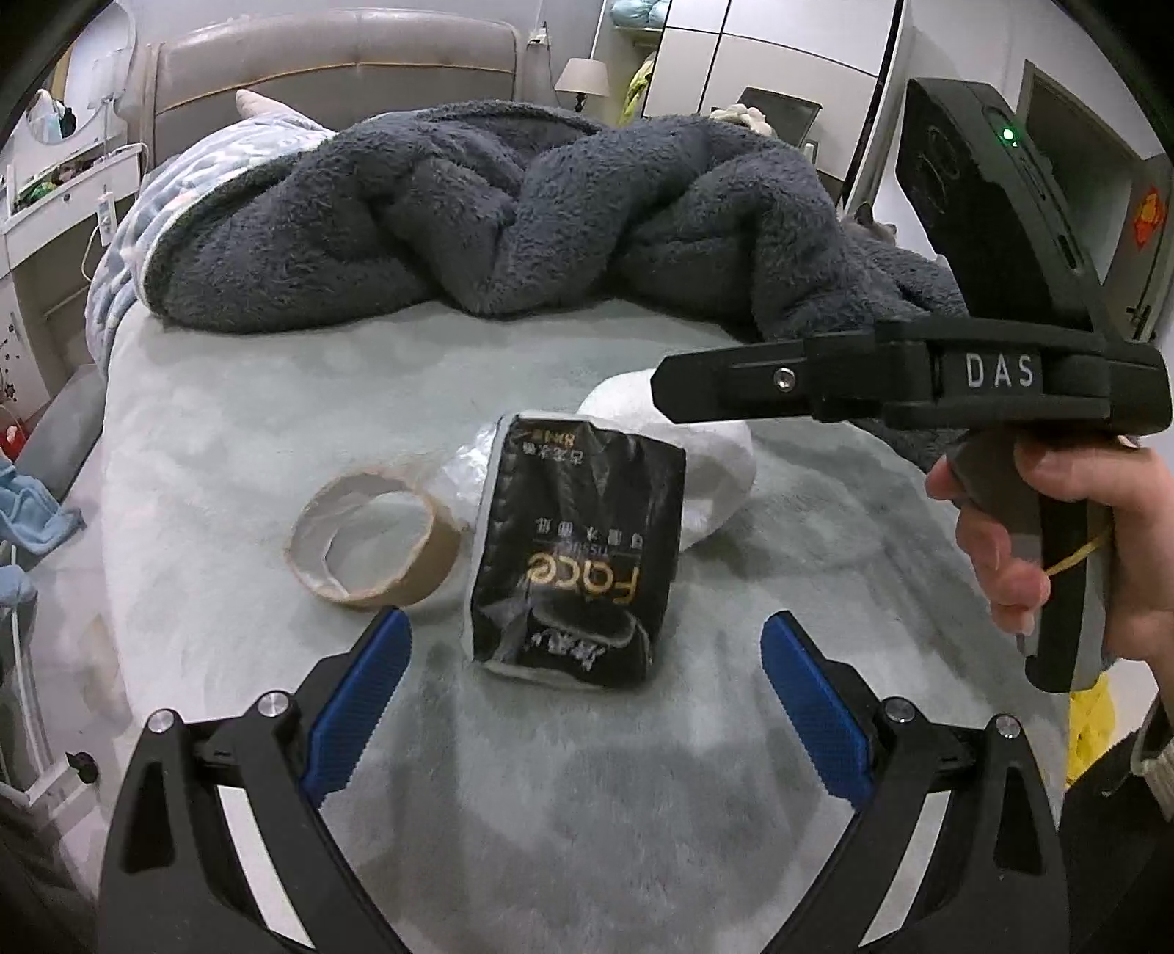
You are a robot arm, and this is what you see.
**Question:** To grasp the black pouch, what opening width is needed? No need to be exact.
**Answer:** 57 millimeters

**Question:** how far away is the dark grey fleece blanket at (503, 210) from the camera in this shot
No need to be exact.
**Answer:** 271 millimeters

